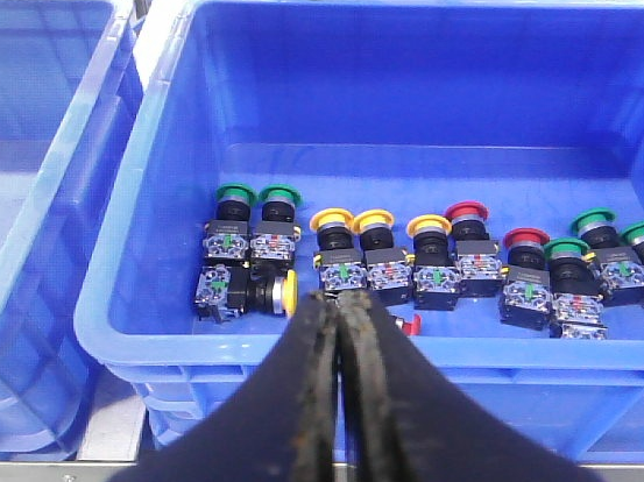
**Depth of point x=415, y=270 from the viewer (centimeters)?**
~45.6 centimeters

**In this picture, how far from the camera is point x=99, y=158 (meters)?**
~0.375 meters

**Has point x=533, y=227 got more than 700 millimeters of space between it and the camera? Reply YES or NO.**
NO

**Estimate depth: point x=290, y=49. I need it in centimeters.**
~48.9 centimeters

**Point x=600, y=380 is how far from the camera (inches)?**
~11.1 inches

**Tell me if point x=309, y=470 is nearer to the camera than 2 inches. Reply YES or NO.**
NO

